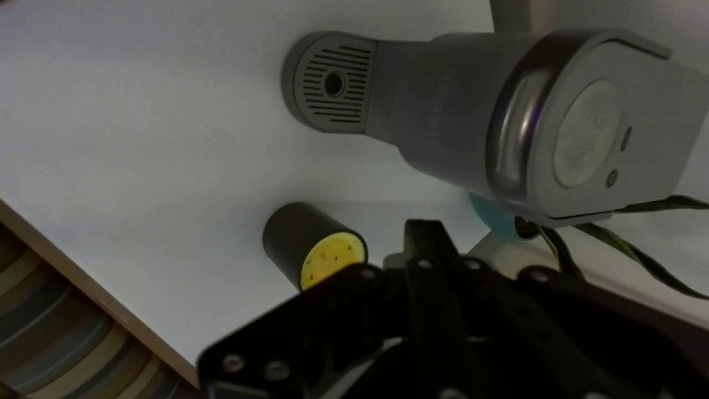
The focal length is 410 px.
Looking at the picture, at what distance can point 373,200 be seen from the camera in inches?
23.00

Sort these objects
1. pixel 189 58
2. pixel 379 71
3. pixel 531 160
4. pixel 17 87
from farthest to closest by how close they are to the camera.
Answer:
pixel 379 71 → pixel 189 58 → pixel 17 87 → pixel 531 160

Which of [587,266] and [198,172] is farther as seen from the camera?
[587,266]

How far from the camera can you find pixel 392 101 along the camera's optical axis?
441 mm

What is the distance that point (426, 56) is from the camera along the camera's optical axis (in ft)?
1.087

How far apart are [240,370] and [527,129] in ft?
0.711

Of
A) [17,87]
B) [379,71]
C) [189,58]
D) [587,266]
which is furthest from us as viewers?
[587,266]

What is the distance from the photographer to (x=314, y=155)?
0.501 meters

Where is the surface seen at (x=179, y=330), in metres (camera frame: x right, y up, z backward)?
(-0.205, -0.152, -0.475)

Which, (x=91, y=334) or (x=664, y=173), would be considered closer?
(x=664, y=173)

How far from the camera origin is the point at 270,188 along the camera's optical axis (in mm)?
481

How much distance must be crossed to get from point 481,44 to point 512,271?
1.020 meters

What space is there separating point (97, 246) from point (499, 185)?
37.1 centimetres

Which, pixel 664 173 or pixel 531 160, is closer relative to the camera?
pixel 531 160

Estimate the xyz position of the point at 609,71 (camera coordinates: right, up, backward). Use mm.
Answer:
(158, 80, -254)

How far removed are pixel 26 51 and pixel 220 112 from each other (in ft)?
0.516

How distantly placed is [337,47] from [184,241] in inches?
10.57

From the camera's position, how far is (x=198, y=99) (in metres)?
0.401

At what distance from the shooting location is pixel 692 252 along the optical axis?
0.837 metres

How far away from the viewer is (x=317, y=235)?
17.13 inches

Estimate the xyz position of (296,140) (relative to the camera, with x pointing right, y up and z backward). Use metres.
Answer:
(-0.069, 0.070, -0.479)

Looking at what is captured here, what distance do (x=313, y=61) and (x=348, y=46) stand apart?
0.152 feet

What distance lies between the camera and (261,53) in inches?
16.59
